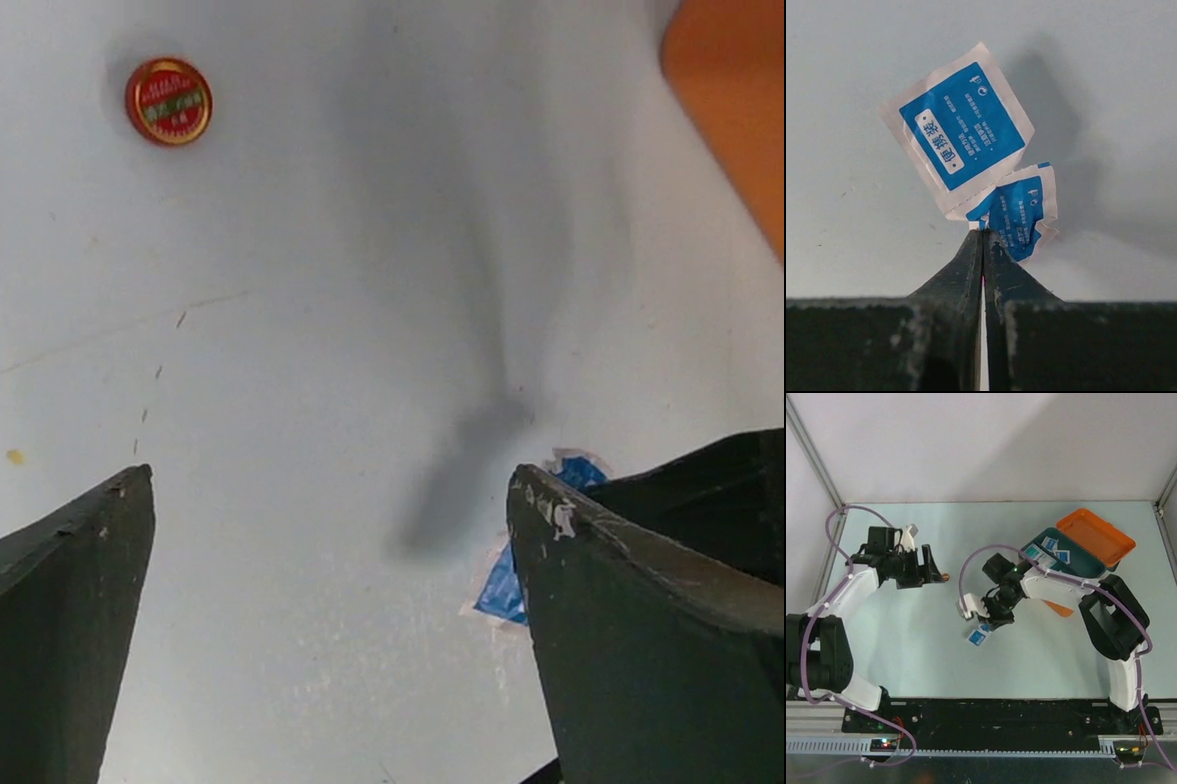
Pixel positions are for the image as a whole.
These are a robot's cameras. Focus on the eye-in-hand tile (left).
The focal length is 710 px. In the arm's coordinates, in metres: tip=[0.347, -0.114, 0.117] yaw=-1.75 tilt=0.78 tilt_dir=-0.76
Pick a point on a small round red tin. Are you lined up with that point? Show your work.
Small round red tin: pixel (167, 98)
Spot straight below the gripper: (179, 384)
Gap right in the picture ≈ -0.001 m
Gap up in the picture ≈ 0.090 m
Picture right, in the arm's axes = (cos(yaw), sin(yaw)) = (cos(-1.75), sin(-1.75)) = (-0.178, -0.984)
Picture up, in the arm's axes = (-sin(yaw), cos(yaw)) = (0.984, -0.178)
Move = gap right * picture right + gap up * picture up = -0.001 * (-0.178, -0.984) + 0.090 * (0.984, -0.178) = (0.089, -0.015) m
Target = tip + move = (0.347, -0.114) + (0.089, -0.015) = (0.436, -0.129) m
Length of the move = sqrt(0.089^2 + (-0.015)^2) = 0.090 m
Lined up (within 0.02 m)? 0.090 >= 0.02, so no
